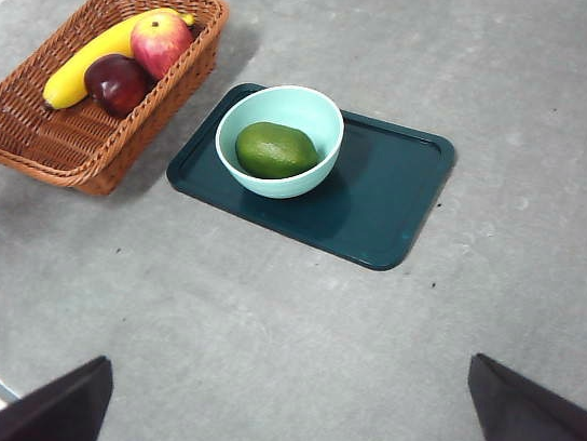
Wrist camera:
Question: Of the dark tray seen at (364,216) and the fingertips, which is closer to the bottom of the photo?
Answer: the fingertips

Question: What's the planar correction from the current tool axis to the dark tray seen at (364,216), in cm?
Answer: right by 6.9 cm, down by 6.0 cm

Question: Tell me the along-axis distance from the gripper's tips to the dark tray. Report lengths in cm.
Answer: 33.3 cm

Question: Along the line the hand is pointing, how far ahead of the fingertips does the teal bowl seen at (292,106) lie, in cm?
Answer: 40.1 cm

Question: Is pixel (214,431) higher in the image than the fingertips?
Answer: no

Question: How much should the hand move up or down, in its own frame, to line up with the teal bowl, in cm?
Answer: up by 3.3 cm

